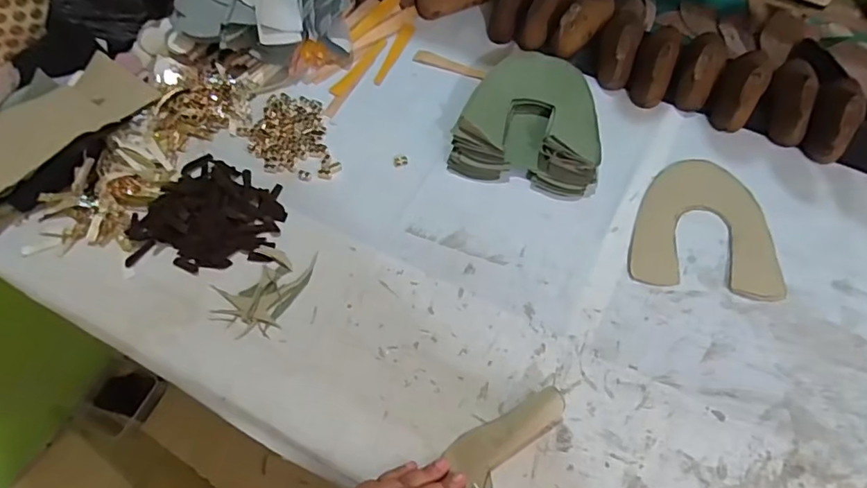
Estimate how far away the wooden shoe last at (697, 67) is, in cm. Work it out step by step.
Edges: (717, 34), (678, 109)
Physical size ≈ 10.7 cm
Size in pixels = √((717 − 678)² + (109 − 34)²) = 85 px
Focal length ≈ 530 px
Distance from the camera = focal length × physical size ÷ size in pixels = 530 × 10.7 ÷ 85 = 66.7 cm
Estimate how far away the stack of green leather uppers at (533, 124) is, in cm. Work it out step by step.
Edges: (451, 131), (599, 130)
Physical size ≈ 18.1 cm
Size in pixels = √((599 − 451)² + (131 − 130)²) = 148 px
Distance from the camera = focal length × physical size ÷ size in pixels = 530 × 18.1 ÷ 148 = 64.8 cm
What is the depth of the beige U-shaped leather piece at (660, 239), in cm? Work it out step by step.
Edges: (627, 270), (781, 270)
Physical size ≈ 17.4 cm
Size in pixels = 781 − 627 = 154 px
Distance from the camera = focal length × physical size ÷ size in pixels = 530 × 17.4 ÷ 154 = 59.9 cm
